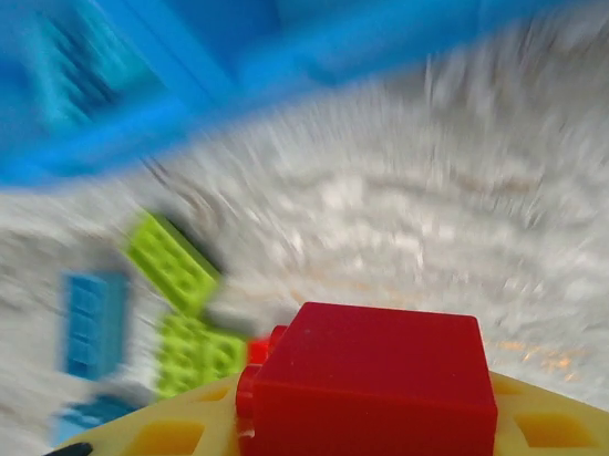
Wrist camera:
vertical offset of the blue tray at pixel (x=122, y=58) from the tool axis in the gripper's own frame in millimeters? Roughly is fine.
up: 57
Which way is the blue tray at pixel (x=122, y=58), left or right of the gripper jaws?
left
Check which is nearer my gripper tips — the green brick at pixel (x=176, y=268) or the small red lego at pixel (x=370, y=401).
small red lego
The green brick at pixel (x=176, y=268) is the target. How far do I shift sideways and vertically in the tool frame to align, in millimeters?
left: 103, down: 54
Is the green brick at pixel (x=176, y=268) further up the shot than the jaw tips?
yes
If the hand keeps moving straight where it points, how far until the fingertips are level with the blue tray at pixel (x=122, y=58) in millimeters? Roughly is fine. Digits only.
196
